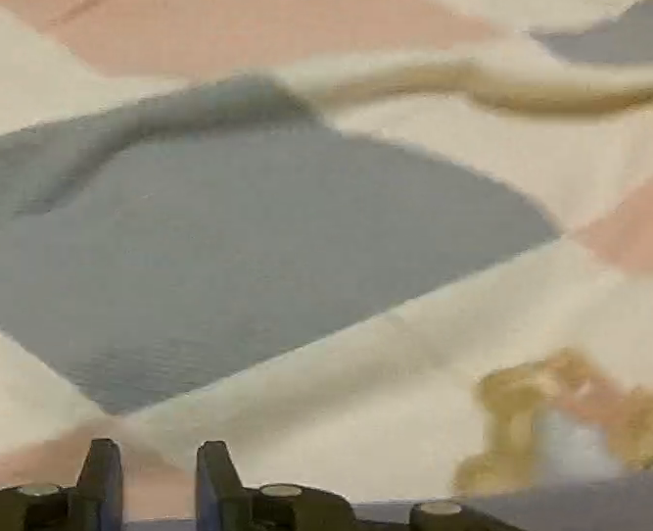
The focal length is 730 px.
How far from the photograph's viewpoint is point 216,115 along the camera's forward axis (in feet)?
0.78

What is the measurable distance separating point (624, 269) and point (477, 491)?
0.09 m

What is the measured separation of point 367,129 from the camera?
0.24 m

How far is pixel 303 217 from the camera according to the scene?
21.3 cm

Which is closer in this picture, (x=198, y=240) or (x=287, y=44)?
(x=198, y=240)

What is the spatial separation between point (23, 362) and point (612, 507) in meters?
0.15

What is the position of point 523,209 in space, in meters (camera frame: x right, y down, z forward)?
(0.062, -0.017, 0.222)

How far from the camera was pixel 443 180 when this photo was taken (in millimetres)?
227

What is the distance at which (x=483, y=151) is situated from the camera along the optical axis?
238 millimetres

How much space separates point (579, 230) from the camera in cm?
21.8

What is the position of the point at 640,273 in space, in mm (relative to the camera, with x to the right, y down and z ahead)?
(96, 2, 209)

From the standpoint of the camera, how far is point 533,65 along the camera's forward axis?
273 millimetres

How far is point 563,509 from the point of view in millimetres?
156

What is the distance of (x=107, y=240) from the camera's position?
20.5cm

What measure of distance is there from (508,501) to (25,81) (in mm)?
218

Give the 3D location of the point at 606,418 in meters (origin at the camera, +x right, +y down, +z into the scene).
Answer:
(0.074, 0.038, 0.176)

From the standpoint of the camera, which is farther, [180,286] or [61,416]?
[180,286]

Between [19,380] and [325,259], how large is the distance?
0.291 ft

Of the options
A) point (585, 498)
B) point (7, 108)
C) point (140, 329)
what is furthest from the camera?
point (7, 108)

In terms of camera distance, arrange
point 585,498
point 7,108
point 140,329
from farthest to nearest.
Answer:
1. point 7,108
2. point 140,329
3. point 585,498

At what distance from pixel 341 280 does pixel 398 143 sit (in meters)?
0.06

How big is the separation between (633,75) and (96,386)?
0.23 m
